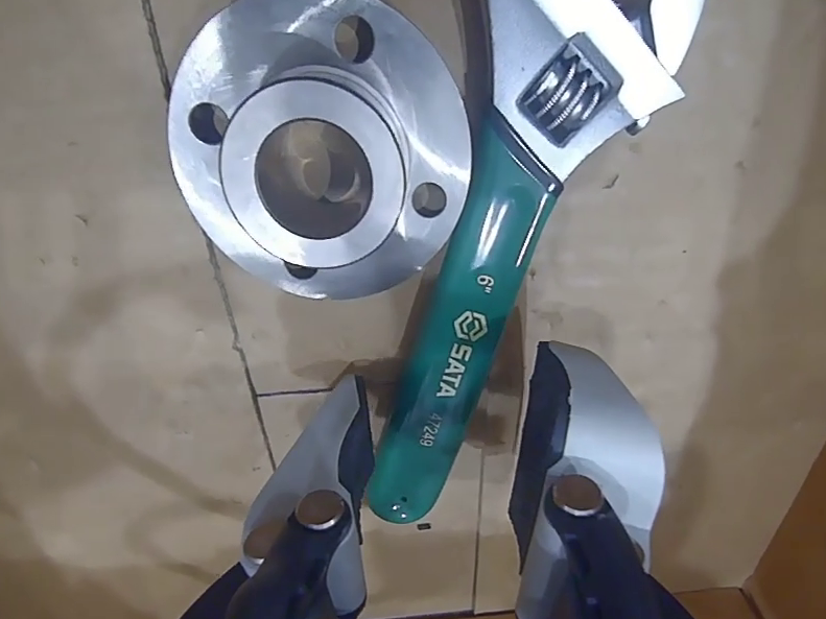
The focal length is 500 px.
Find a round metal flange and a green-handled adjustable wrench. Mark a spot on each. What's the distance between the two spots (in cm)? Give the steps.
Round metal flange: pixel (317, 125), depth ~ 8.9 cm
Green-handled adjustable wrench: pixel (582, 68), depth ~ 8.1 cm
Difference across the image ~ 4.6 cm
Depth difference = 8.9 - 8.1 = 0.8 cm
Total distance = sqrt(difference across the image**2 + depth difference**2) = sqrt(4.6**2 + 0.8**2) = 4.7 cm
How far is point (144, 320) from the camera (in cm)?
11.1
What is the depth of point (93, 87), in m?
0.085
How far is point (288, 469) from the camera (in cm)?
9.5
